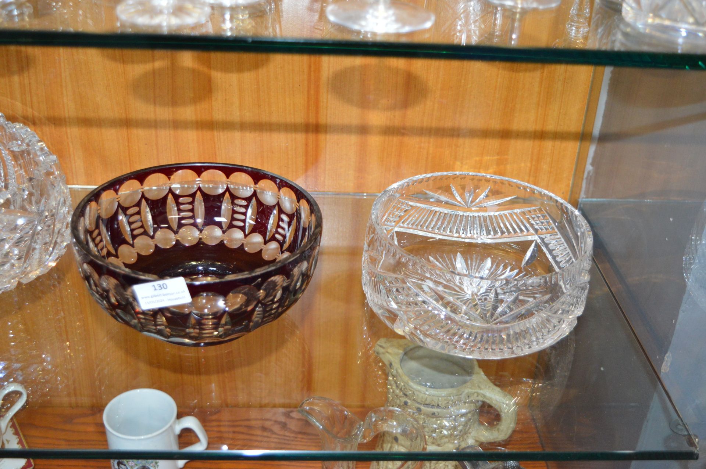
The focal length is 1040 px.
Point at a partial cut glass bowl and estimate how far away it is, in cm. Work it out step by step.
Pixel: (198, 245)
Edge pixels: (75, 247), (317, 249)
Size in the image = sqrt((317 - 75)^2 + (249 - 247)^2) = 242 px
True size: about 23.1 cm
Depth = focal length * true size / size in the image = 1040 * 23.1 / 242 = 99.3 cm
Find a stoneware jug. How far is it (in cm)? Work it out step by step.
Pixel: (442, 398)
Edge pixels: (375, 351), (506, 437)
Size in the image = sqrt((506 - 375)^2 + (437 - 351)^2) = 157 px
True size: about 14.0 cm
Depth = focal length * true size / size in the image = 1040 * 14.0 / 157 = 92.7 cm
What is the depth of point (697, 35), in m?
0.80
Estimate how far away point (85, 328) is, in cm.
98.7
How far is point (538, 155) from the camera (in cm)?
109.7
